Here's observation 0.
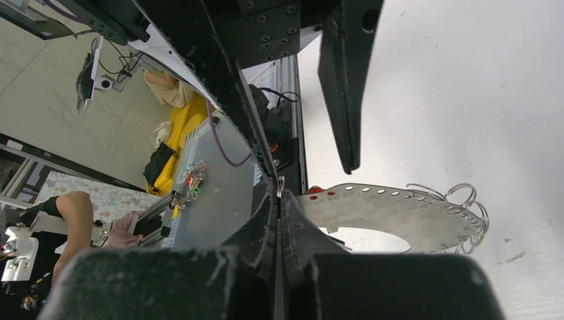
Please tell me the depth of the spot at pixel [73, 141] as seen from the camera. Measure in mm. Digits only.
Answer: 2400
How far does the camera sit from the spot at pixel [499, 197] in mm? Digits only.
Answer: 293
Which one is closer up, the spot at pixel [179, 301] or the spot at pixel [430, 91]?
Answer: spot at pixel [179, 301]
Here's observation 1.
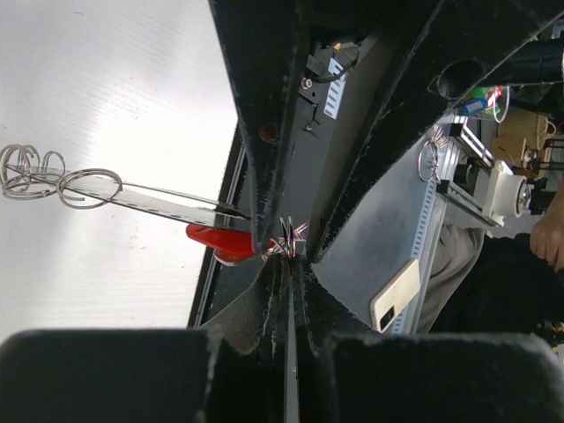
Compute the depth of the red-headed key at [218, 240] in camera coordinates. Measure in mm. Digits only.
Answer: 161
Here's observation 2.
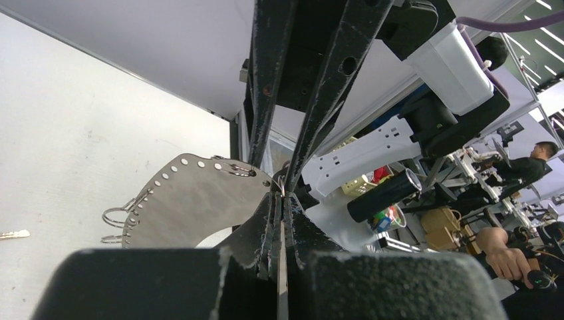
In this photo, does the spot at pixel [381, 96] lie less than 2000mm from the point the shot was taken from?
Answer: yes
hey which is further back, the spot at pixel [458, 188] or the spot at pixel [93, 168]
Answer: spot at pixel [458, 188]
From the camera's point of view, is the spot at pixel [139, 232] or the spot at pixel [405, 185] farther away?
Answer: spot at pixel [405, 185]
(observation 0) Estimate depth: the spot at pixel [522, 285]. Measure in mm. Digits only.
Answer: 252
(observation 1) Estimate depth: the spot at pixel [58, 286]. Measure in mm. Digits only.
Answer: 315
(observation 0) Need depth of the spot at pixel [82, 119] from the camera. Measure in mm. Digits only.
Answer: 2485
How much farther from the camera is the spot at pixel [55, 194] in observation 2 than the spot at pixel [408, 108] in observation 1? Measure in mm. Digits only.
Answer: 285
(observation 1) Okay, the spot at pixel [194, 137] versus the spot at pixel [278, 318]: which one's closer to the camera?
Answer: spot at pixel [278, 318]
